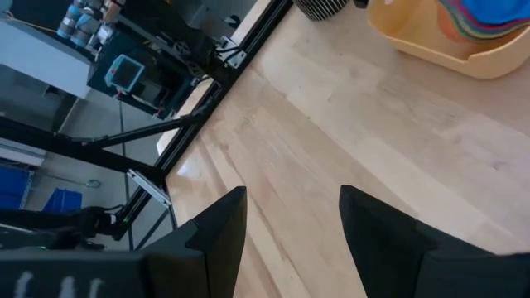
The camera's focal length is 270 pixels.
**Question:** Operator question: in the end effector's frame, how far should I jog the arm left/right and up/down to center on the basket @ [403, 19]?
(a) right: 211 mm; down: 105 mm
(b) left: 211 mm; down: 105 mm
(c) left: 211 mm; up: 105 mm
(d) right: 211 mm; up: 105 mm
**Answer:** d

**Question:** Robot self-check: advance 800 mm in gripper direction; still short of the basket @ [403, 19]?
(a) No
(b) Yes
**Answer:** a

